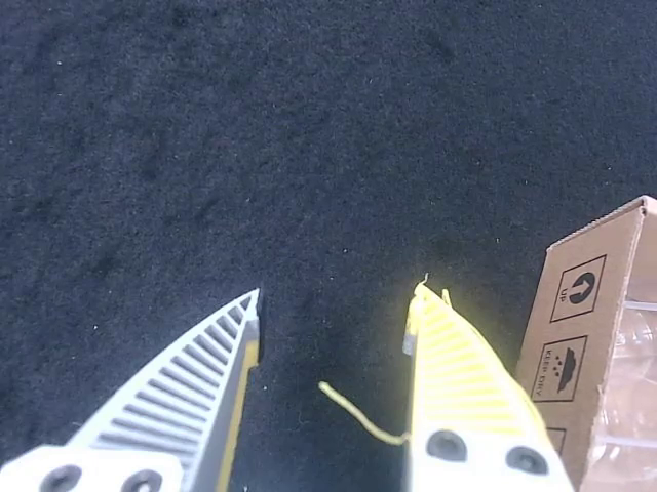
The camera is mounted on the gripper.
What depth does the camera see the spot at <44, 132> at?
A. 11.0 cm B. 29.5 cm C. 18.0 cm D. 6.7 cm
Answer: C
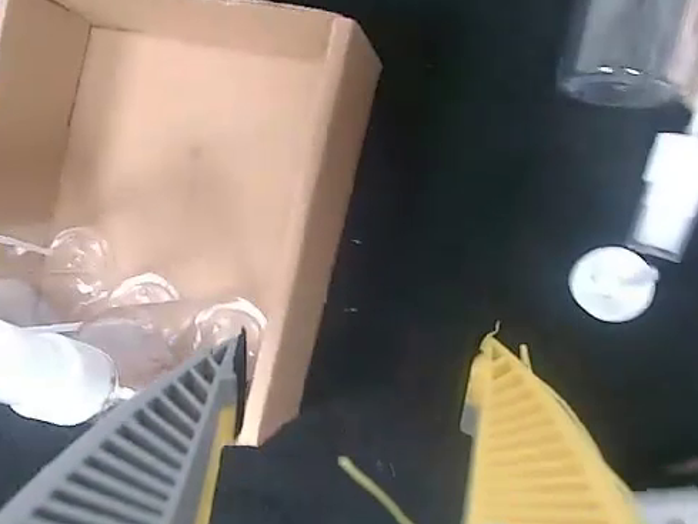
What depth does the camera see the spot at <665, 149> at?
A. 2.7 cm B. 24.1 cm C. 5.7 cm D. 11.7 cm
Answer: B
